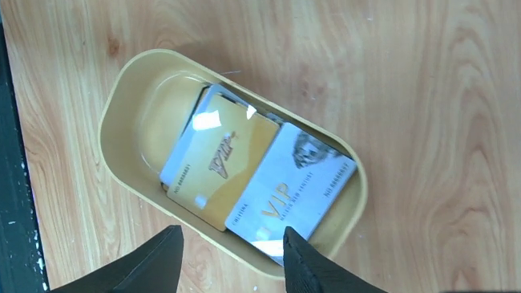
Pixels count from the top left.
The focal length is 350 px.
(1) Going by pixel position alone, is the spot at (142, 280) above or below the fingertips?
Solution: Below
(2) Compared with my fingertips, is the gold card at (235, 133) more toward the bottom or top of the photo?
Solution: Top
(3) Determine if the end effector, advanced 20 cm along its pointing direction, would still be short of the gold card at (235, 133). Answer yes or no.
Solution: No
